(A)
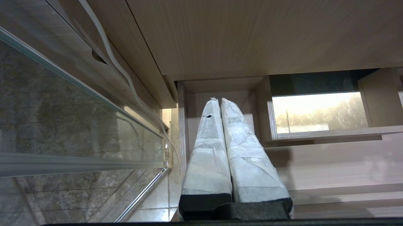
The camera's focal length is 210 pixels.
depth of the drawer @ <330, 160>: 68.0 centimetres
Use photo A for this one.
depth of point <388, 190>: 60.0 centimetres
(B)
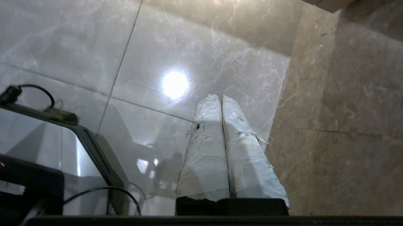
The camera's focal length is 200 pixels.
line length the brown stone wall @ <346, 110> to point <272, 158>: 29.0 centimetres
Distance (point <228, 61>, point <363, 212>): 55.0 centimetres
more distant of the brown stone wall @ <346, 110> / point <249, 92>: point <249, 92>
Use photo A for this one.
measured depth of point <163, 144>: 89.1 centimetres
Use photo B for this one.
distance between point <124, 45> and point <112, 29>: 6.5 centimetres
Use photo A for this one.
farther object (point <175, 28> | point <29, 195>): point <29, 195>
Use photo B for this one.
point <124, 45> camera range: 66.7 centimetres
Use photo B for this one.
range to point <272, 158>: 67.7 centimetres
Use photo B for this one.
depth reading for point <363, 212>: 35.3 centimetres
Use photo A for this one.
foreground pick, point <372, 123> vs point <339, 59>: point <339, 59>
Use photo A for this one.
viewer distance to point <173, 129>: 96.0 centimetres
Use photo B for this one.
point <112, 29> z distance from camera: 66.2 centimetres
